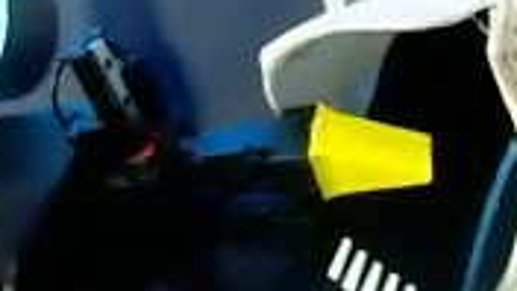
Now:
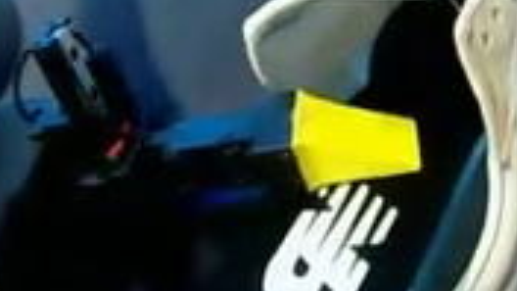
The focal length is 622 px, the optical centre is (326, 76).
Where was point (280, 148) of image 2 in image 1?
[297, 157]
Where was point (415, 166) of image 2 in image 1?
[428, 178]
